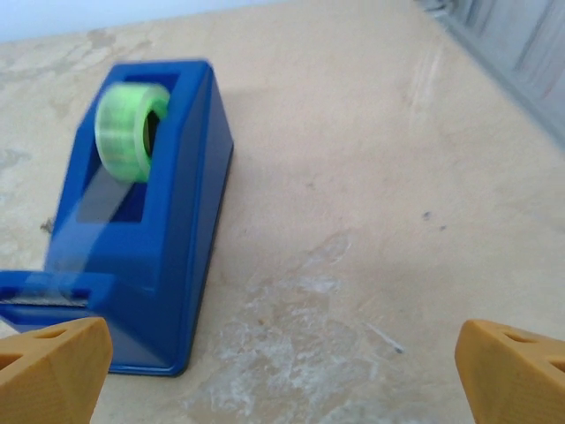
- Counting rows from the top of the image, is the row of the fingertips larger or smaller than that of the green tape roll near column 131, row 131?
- Larger.
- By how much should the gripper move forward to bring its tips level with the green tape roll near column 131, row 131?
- 3 inches.
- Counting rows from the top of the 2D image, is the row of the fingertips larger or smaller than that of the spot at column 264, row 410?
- Smaller.
